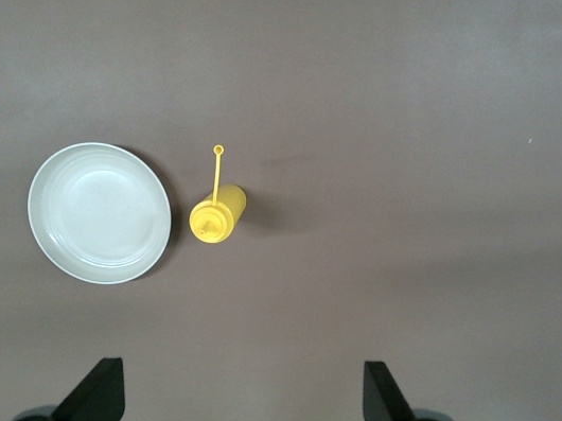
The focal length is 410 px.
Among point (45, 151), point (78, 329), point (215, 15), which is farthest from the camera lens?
point (78, 329)

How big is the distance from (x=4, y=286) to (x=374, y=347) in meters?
0.57

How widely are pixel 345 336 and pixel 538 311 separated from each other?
0.28 m

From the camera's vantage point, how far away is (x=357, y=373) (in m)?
0.62

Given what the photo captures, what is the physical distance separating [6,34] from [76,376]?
1.663 ft

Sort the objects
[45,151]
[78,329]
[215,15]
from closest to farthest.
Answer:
[215,15], [45,151], [78,329]

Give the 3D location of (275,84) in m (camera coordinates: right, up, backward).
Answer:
(-0.008, 0.166, -0.545)

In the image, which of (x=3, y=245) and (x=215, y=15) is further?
(x=3, y=245)

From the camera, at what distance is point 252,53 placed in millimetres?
538

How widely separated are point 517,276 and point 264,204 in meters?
0.38

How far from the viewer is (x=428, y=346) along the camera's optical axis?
2.012 ft

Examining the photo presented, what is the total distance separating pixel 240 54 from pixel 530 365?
0.62 metres

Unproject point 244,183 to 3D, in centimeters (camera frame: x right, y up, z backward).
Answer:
(-5.1, 3.6, -56.9)

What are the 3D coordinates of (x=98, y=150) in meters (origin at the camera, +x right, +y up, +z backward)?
(-0.245, 0.081, -0.546)

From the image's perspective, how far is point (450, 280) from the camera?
593mm

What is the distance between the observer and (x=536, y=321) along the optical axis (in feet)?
1.98

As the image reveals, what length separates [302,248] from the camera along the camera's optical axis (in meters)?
0.59

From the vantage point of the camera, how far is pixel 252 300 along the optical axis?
0.60 metres

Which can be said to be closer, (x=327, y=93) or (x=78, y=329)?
(x=327, y=93)

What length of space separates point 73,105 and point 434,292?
57.0 cm

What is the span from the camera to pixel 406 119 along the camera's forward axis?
55.1 centimetres

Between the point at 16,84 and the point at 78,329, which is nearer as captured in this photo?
the point at 16,84

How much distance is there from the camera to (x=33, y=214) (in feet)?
1.82
